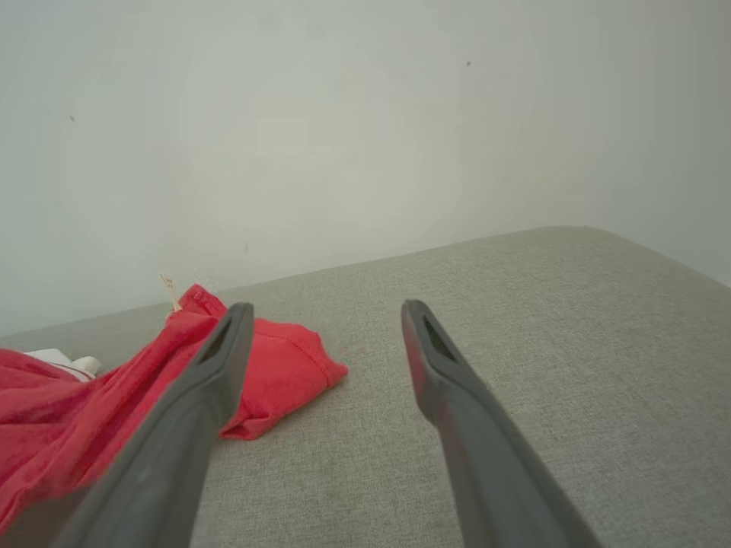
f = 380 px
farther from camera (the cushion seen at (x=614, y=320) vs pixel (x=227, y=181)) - Pixel (x=227, y=181)
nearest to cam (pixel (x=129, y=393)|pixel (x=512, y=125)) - Pixel (x=129, y=393)
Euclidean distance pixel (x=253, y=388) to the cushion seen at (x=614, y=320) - 27 centimetres
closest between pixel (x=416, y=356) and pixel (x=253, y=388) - Pixel (x=416, y=356)
